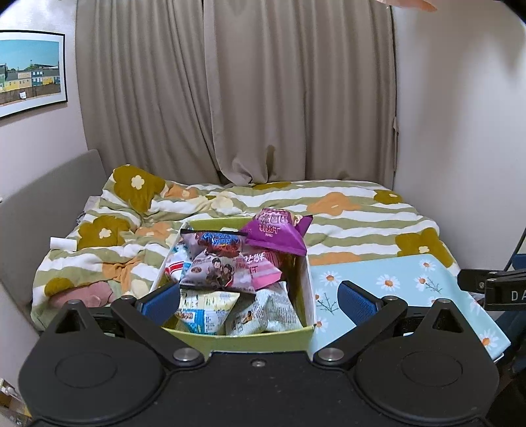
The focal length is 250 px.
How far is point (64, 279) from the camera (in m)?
0.67
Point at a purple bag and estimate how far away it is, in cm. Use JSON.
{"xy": [276, 233], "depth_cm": 41.6}
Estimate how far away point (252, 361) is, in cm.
5.9
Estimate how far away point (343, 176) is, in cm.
160.8
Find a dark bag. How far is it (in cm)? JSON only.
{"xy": [215, 243], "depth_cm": 35.1}
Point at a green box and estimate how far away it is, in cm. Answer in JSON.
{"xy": [263, 340], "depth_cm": 29.0}
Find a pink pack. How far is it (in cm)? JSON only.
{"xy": [263, 271], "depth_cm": 38.1}
